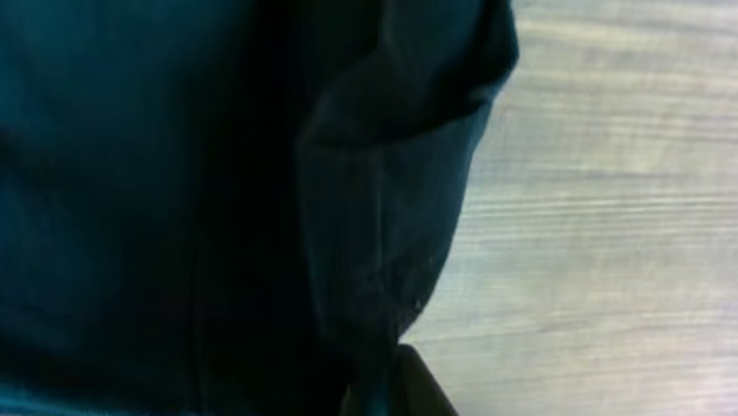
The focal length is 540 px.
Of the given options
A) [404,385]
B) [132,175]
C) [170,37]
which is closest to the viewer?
[404,385]

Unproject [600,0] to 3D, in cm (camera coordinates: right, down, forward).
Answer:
(8.5, -7.5, 19.0)

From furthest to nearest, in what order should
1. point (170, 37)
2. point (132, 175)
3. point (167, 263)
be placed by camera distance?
point (167, 263) → point (132, 175) → point (170, 37)

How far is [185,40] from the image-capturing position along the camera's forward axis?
0.615ft

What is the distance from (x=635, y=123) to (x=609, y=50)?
3.7 cm

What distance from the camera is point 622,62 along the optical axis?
20.5 cm

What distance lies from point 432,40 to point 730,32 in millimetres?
117

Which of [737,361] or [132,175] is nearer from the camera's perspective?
[132,175]

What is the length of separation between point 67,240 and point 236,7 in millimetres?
124

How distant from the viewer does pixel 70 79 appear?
0.630ft

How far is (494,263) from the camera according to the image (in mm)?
263

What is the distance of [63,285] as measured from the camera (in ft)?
0.78

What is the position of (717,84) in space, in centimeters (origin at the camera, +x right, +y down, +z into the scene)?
(14.1, -5.0, 21.3)

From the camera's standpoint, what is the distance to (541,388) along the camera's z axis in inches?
12.71

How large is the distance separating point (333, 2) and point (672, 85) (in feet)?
0.46

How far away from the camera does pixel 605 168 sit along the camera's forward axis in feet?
0.77

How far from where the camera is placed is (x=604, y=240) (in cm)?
25.8

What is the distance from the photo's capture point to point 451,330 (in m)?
0.29

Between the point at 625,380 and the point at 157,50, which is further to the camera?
the point at 625,380

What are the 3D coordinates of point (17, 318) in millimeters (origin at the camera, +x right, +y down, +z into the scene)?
(-155, 48, 240)

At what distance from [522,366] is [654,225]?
4.32 inches

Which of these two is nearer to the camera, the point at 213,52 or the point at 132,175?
the point at 213,52
